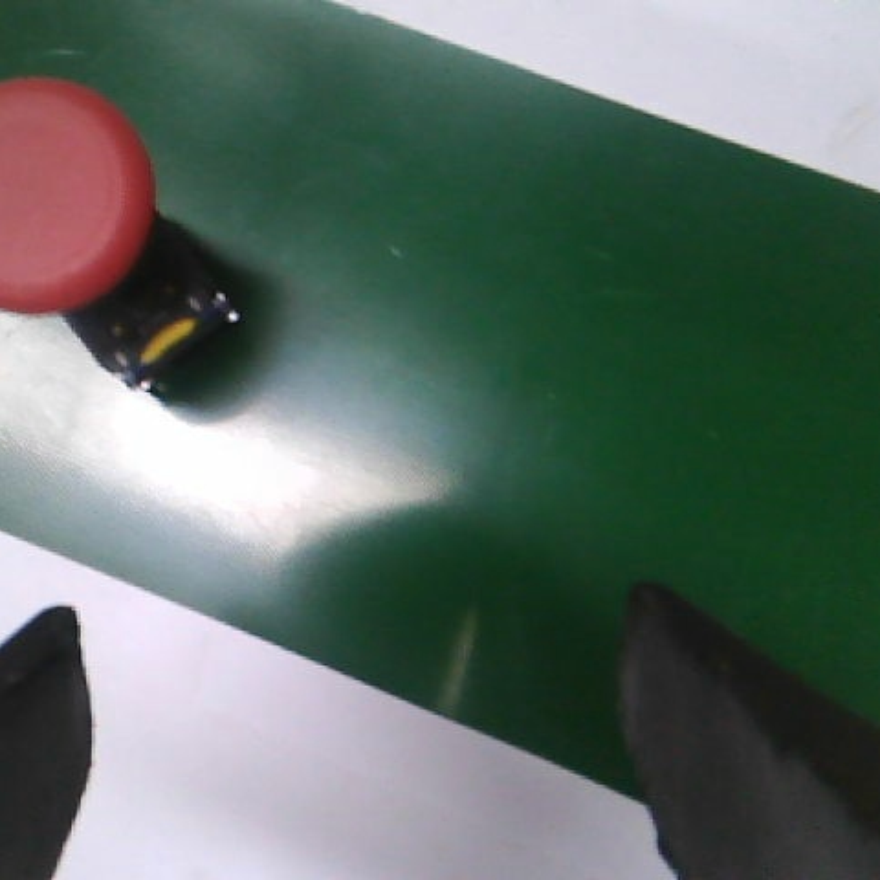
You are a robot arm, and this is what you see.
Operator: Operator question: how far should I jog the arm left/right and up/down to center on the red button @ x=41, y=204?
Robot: Left: 4.9 centimeters, up: 5.3 centimeters.
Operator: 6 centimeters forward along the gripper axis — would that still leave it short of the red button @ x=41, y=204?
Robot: No.
